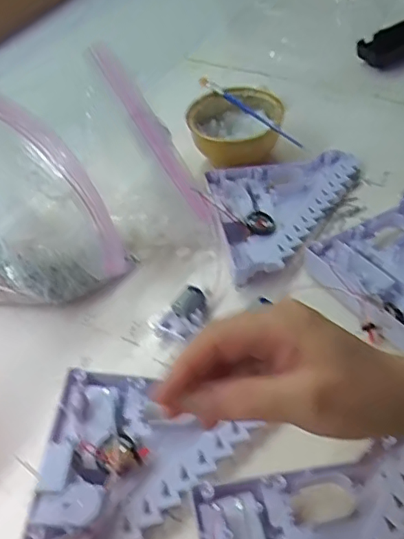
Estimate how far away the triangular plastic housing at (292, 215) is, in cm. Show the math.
Endpoints: (218, 218), (358, 180)
Real span ≈ 13.5 cm
Span in pixels = sqrt((358 - 218)^2 + (218 - 180)^2) = 145 px
Focal length ≈ 540 px
Distance = focal length * real span / span in pixels = 540 * 13.5 / 145 = 50.3 cm
